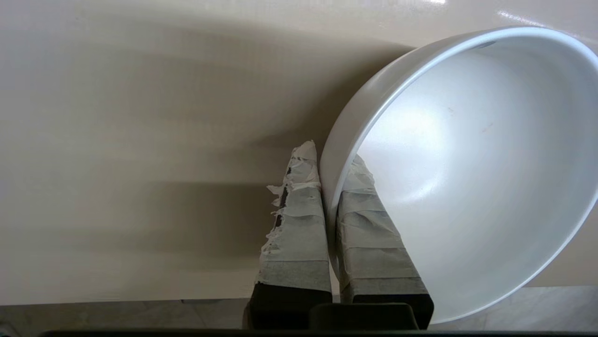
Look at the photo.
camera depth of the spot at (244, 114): 7 inches
